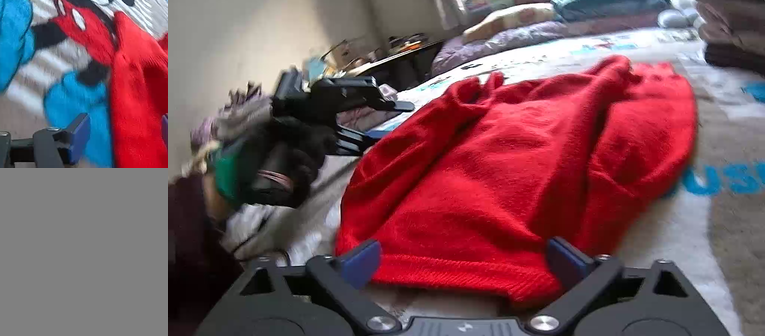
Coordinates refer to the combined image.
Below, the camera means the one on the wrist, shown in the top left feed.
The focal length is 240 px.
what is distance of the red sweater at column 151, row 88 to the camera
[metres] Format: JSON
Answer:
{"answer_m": 0.226}
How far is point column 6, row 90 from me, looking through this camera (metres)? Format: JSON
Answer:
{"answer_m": 0.145}
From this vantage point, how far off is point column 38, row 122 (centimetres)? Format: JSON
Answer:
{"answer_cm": 14.8}
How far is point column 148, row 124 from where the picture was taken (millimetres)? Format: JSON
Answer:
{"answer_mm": 197}
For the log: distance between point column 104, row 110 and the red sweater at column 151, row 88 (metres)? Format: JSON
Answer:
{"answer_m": 0.062}
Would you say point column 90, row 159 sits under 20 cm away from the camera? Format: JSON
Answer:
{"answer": true}
